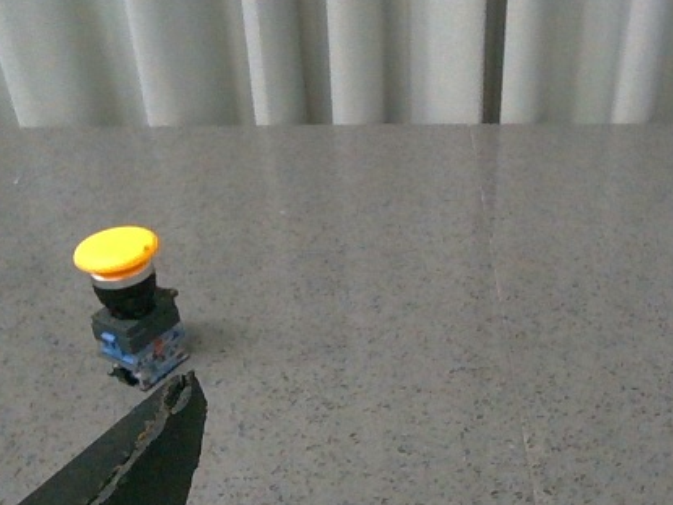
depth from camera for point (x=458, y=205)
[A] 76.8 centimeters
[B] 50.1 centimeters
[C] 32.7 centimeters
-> B
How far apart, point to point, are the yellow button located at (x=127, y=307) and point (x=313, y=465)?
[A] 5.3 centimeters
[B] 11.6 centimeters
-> B
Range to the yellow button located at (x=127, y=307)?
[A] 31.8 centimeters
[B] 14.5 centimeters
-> A
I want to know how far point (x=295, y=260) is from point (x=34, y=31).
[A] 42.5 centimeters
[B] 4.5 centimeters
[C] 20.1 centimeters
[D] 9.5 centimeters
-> A
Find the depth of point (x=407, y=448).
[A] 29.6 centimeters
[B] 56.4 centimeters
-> A
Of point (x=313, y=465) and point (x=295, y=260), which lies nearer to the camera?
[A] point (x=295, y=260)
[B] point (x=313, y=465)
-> B
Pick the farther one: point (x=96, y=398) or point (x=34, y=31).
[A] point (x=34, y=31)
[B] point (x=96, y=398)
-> A
